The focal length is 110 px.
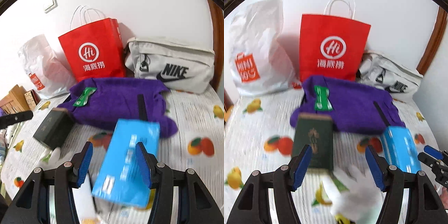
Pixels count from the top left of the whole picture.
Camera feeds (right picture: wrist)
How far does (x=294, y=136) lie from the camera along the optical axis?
0.635ft

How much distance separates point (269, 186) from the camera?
57mm

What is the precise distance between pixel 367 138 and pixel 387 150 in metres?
0.07

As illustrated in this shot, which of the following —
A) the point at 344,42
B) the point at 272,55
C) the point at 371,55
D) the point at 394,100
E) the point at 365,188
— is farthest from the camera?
the point at 394,100

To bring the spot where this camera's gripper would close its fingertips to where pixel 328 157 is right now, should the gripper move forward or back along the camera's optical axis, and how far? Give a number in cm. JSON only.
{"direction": "forward", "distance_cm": 5.1}

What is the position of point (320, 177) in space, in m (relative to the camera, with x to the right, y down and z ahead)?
(-0.035, 0.145, 0.202)

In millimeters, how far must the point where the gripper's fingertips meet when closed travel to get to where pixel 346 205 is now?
120

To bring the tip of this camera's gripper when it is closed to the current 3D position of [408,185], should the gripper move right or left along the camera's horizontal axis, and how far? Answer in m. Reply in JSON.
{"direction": "right", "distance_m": 0.056}

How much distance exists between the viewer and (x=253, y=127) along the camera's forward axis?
240 millimetres

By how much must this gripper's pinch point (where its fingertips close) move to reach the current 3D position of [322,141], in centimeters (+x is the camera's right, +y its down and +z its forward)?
(-2.9, 1.2, 6.9)

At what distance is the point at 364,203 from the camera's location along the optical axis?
13.9 cm

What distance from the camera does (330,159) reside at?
0.579 ft

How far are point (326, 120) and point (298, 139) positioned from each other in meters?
0.07

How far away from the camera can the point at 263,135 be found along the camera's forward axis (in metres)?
0.23

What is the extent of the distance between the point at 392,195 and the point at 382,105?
0.40 m

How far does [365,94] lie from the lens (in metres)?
0.42

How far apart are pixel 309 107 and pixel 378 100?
282 mm

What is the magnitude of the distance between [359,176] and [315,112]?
0.679 ft

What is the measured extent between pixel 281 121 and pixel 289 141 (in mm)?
69

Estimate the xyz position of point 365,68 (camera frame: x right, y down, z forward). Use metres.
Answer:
(0.120, -0.183, 0.409)

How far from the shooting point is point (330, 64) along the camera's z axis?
36.2 centimetres

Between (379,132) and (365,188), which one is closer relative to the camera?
(365,188)

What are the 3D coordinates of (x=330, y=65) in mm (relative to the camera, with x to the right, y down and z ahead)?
(-20, -171, 367)

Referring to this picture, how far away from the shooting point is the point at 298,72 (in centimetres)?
39.8

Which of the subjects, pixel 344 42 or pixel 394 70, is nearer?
pixel 344 42

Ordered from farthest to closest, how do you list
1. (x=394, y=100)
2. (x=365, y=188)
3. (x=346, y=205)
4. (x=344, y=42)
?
(x=394, y=100), (x=344, y=42), (x=365, y=188), (x=346, y=205)

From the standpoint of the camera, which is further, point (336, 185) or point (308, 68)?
point (308, 68)
